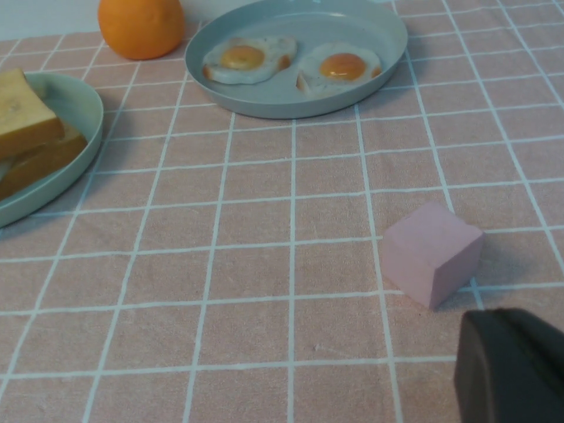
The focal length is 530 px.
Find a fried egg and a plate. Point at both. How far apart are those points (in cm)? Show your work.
Fried egg: pixel (245, 60), depth ≈ 45.4 cm
Plate: pixel (357, 22), depth ≈ 47.7 cm
Offset across the image ≈ 10.6 cm
Depth offset = 47.7 - 45.4 = 2.3 cm
Straight-line distance = sqrt(offset across the image^2 + depth offset^2) = sqrt(10.6^2 + 2.3^2) = 10.8 cm
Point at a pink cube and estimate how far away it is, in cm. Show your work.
Pixel: (430, 245)
Edges: (390, 227), (469, 279)
Span in the image = sqrt((469 - 390)^2 + (279 - 227)^2) = 95 px
True span ≈ 4.8 cm
Distance = focal length * true span / span in the image = 530 * 4.8 / 95 = 26.8 cm
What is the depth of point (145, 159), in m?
0.387
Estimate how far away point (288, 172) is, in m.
0.359
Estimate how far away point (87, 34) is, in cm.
54.5
